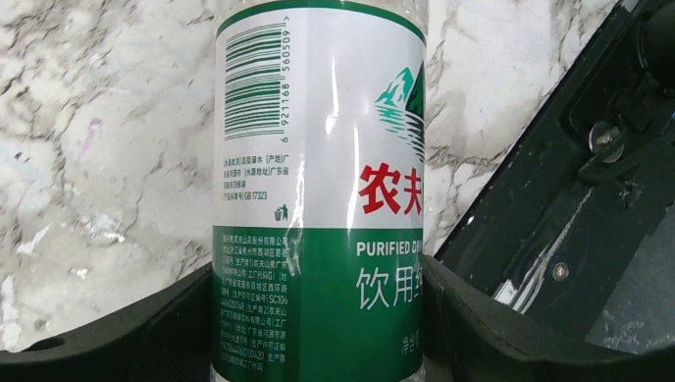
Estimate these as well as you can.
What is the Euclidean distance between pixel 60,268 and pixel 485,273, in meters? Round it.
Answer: Roughly 0.24m.
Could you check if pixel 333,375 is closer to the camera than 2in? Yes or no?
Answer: No.
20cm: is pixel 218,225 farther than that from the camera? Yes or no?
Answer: No.
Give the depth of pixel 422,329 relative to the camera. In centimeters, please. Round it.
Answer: Roughly 12cm.
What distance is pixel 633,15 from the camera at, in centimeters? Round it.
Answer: Roughly 32cm.
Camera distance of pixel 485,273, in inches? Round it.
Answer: Roughly 11in.
